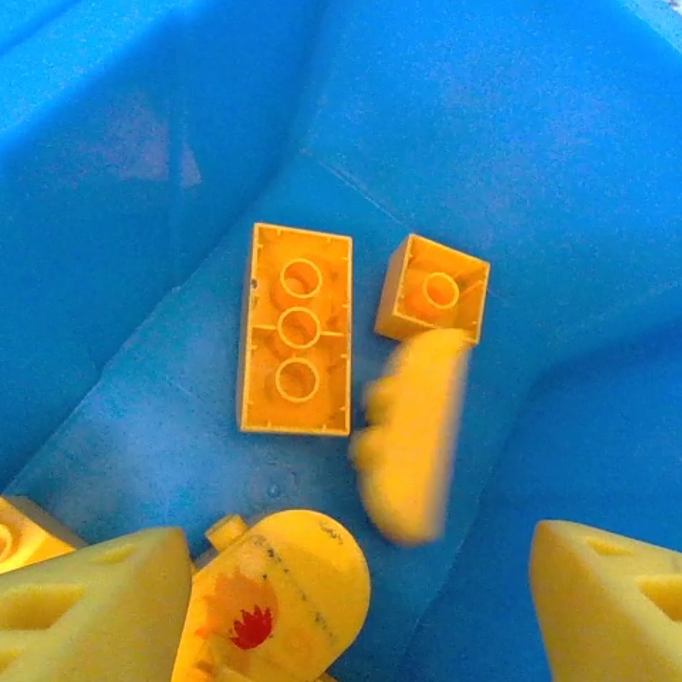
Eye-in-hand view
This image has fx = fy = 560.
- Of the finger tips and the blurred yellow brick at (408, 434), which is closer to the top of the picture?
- The blurred yellow brick at (408, 434).
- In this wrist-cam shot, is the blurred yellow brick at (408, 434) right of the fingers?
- Yep.
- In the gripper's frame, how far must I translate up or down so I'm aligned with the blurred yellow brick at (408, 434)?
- Down by 2.4 cm.
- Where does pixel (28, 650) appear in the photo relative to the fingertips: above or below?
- Below.
